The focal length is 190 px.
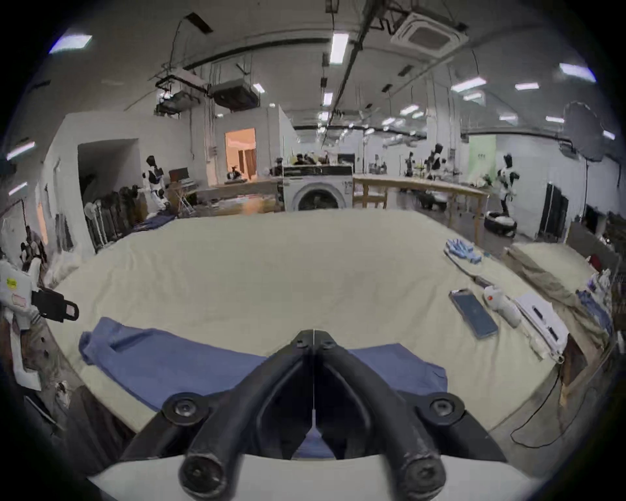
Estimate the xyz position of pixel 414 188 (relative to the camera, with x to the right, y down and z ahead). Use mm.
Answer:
(912, -560, 1442)

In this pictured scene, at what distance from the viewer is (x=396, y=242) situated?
64.1cm

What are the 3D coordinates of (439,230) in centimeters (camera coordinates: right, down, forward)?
(62.6, -9.8, 77.4)

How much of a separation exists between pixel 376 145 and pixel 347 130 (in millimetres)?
1328

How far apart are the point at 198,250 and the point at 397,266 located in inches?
26.98

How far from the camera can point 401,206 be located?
4.115m

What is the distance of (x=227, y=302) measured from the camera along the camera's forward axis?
36.5 cm

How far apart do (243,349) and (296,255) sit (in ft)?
1.126

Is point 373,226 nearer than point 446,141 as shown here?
Yes

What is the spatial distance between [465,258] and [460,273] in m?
0.147

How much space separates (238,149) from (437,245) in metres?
6.874

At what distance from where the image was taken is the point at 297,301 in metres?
0.375

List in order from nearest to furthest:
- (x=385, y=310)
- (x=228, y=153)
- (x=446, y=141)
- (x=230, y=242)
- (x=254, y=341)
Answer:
(x=254, y=341) < (x=385, y=310) < (x=230, y=242) < (x=446, y=141) < (x=228, y=153)

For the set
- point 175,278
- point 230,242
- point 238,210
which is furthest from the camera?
point 238,210

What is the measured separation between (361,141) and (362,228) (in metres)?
7.394

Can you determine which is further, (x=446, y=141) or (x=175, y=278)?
(x=446, y=141)

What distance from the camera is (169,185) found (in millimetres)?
3996

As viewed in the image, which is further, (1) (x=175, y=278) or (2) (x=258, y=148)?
(2) (x=258, y=148)

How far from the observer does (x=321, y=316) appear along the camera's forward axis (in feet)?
1.090

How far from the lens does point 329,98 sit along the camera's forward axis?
525.8 cm

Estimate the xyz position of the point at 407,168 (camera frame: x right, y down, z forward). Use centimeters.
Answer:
(338.2, -294.0, 571.1)

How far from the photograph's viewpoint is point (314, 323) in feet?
1.039

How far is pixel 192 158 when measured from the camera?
474.3 cm
